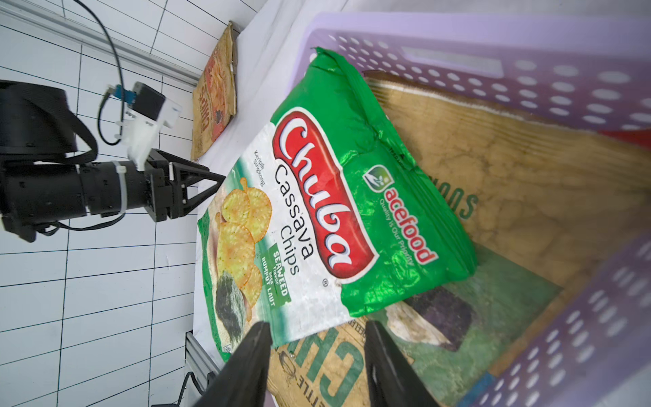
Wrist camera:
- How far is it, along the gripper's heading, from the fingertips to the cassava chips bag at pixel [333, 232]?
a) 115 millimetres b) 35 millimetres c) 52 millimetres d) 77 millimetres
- d
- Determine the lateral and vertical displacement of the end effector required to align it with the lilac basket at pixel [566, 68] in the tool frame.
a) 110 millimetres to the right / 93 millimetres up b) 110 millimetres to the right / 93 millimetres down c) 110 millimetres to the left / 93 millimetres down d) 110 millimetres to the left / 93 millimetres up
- a
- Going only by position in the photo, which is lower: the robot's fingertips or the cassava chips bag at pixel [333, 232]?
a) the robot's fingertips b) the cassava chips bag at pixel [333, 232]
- a
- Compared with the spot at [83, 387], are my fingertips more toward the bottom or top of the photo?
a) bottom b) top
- b
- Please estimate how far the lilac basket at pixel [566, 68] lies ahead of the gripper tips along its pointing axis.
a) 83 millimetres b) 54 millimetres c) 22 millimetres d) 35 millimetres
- b
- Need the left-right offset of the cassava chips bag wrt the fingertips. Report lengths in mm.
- 11 millimetres to the right
